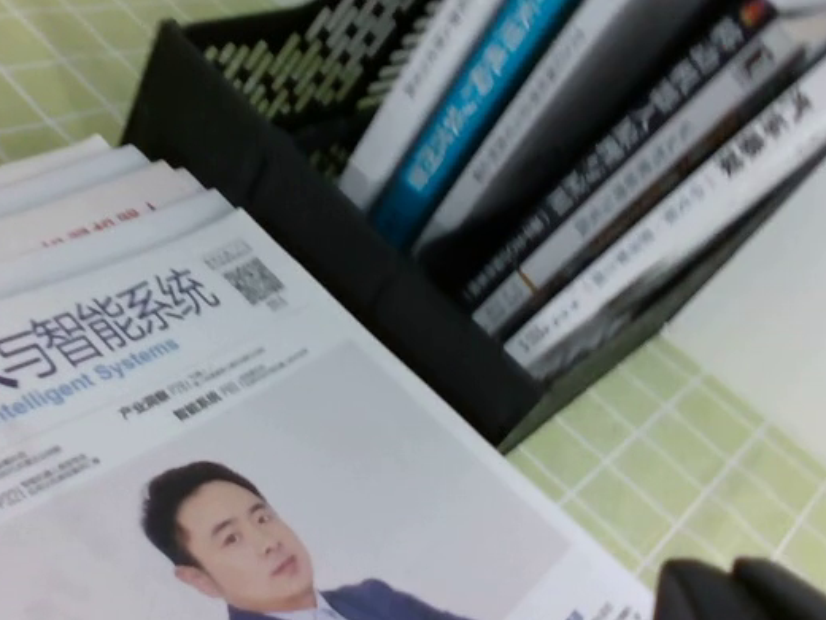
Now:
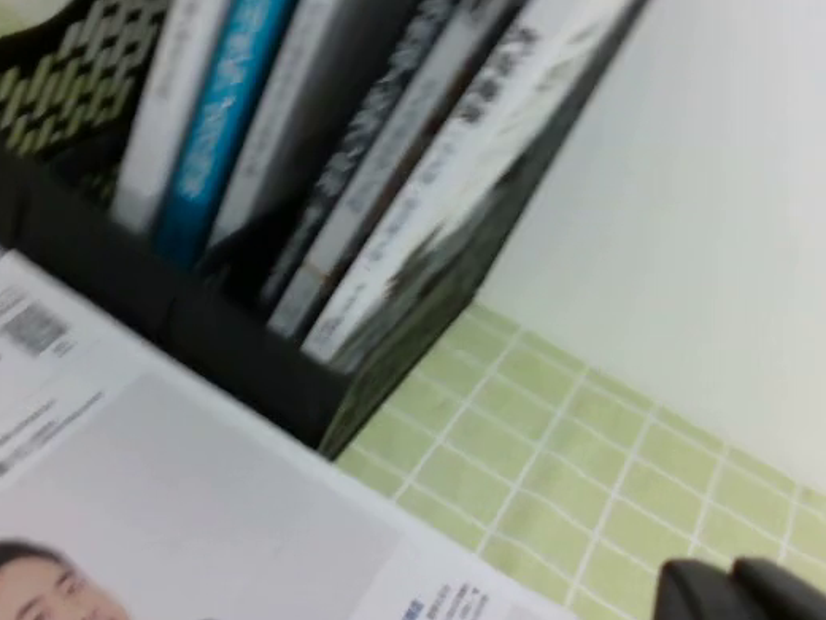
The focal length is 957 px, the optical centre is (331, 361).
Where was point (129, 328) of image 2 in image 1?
[337, 297]
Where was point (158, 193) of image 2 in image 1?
[383, 179]
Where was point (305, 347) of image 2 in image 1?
[506, 349]
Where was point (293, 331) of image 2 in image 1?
[493, 332]
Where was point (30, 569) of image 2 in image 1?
[228, 493]
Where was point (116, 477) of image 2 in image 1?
[311, 430]
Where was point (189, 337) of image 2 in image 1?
[394, 315]
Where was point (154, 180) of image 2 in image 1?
[383, 167]
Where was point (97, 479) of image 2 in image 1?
[294, 428]
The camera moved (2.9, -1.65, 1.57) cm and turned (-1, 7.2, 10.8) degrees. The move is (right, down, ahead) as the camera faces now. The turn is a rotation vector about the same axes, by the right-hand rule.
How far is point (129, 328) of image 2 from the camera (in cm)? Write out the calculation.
Match in image 1: (337, 297)
Lens distortion: small
Corrected for the turn = (337, 297) rotated by (1, -7.2, -10.8) degrees = (203, 291)
Disparity in x = 203 - 129 = 74 px
Pixels from centre = 203 - 331 = -128 px
Depth = (focal length · move right - pixels from centre · move ahead) / disparity = (957 · 2.9 - (-128) · 1.57) / 74 = (2775.3 - (-200.96)) / 74 = 2976.26 / 74 = 40.2 cm
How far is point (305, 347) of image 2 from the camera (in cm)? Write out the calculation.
Match in image 1: (506, 349)
Lens distortion: small
Corrected for the turn = (506, 349) rotated by (1, -7.2, -10.8) degrees = (378, 312)
Disparity in x = 378 - 305 = 73 px
Pixels from centre = 378 - 331 = 47 px
Depth = (focal length · move right - pixels from centre · move ahead) / disparity = (957 · 2.9 - 47 · 1.57) / 73 = (2775.3 - 73.79) / 73 = 2701.51 / 73 = 37.0 cm
